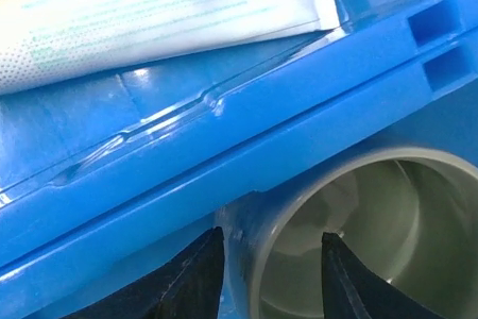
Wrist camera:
- gripper tip distance to the grey mug located at 424,218: 9 cm.
- hand lateral shift for the white tube located at 147,13: Left 5 cm.
- the white tube located at 147,13 depth estimate: 17 cm.
